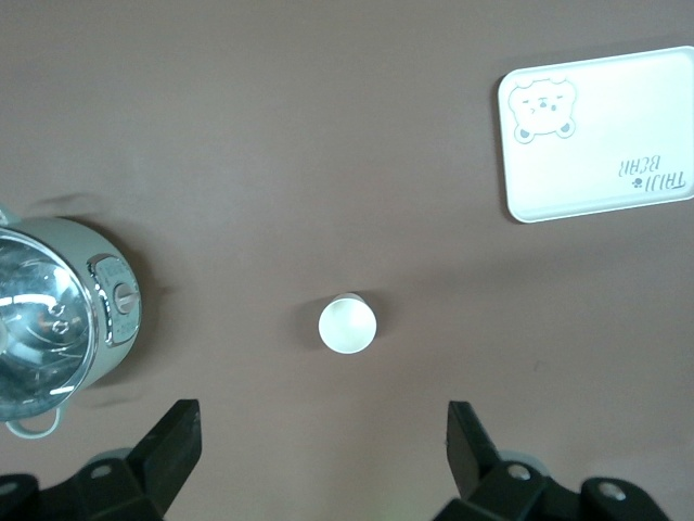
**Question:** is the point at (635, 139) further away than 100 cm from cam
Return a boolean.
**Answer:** False

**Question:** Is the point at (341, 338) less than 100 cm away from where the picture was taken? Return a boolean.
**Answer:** True

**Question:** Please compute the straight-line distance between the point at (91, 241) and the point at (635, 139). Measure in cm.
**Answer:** ~79.9 cm.

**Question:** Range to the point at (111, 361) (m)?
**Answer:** ~0.556 m.

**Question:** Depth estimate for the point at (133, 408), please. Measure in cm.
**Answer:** ~65.0 cm.

